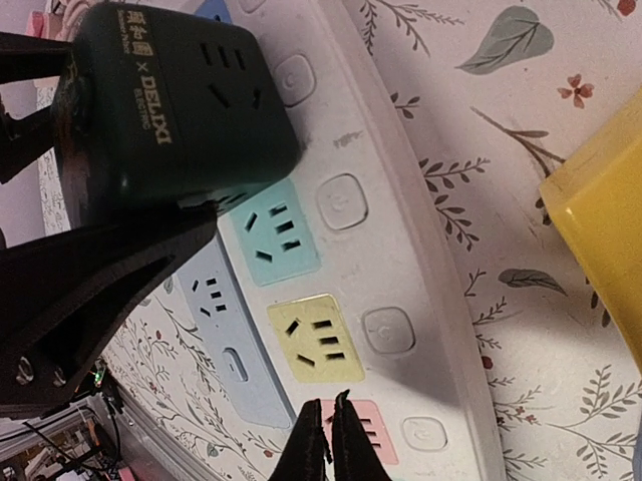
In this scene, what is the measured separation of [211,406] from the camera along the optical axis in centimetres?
24.0

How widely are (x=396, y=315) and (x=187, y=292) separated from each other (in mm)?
112

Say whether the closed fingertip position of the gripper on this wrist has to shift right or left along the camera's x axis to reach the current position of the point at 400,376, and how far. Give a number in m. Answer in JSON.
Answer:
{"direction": "right", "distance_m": 0.024}

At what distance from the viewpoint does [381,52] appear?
0.111 metres

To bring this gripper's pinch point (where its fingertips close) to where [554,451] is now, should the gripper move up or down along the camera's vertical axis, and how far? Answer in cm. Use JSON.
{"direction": "down", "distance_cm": 3.8}

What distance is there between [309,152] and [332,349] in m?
0.065

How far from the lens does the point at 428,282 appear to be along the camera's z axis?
0.091m

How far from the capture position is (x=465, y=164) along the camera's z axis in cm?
10.5

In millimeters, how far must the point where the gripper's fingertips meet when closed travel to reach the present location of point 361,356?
23

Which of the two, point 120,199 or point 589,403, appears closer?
point 120,199

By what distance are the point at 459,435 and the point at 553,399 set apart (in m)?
0.044

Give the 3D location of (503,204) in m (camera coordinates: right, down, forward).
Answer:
(0.059, -0.011, 0.101)

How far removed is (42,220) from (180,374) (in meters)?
0.527

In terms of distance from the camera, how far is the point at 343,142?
9.5 cm

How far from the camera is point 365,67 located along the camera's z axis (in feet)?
0.335

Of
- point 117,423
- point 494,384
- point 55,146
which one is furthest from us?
point 117,423

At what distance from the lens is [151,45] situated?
0.065 m

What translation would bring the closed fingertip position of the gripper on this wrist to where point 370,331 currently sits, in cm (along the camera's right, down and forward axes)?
(1.4, -2.3, 1.1)

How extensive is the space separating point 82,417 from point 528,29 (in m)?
0.982

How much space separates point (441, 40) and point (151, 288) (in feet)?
0.395

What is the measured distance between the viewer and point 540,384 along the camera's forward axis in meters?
0.103

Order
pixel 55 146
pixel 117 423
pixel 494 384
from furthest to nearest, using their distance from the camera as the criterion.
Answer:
pixel 117 423, pixel 494 384, pixel 55 146

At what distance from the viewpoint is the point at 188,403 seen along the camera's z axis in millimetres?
264

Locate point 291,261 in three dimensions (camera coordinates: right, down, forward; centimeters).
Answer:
(-1.0, 0.8, 11.5)

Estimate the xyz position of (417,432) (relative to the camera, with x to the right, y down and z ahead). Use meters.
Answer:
(0.033, 0.067, 0.102)
